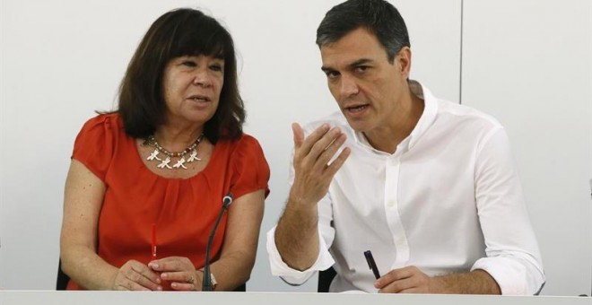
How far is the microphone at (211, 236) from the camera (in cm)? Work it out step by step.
Opposite edges: (226, 194), (204, 291)
Actual size parallel to the image plane ≈ 21.8 cm
Size in the image = √((226 − 204)² + (291 − 194)²) = 99 px
Focal length ≈ 1830 px
Depth = focal length × actual size / size in the image = 1830 × 21.8 / 99 = 403.0 cm
